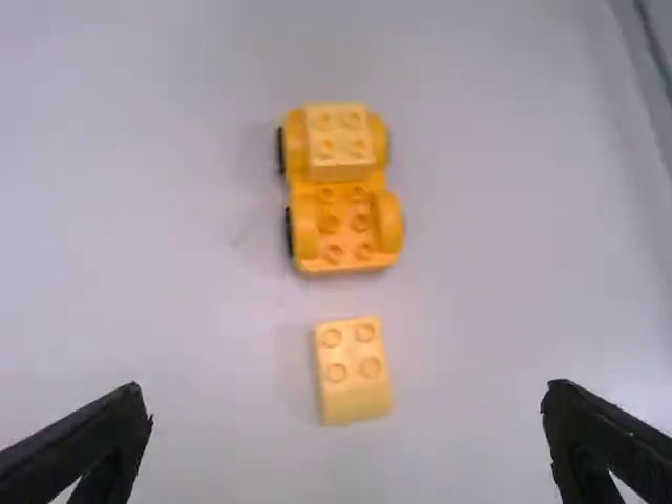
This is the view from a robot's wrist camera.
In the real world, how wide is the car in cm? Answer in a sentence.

Side to side, the width of the car is about 5.3 cm.

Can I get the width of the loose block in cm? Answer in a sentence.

In reality, the loose block is 3.4 cm wide.

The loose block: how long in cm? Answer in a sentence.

The length of the loose block is about 4.8 cm.

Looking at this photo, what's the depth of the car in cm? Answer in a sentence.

From where the picture was taken, the car is about 21.2 cm away.

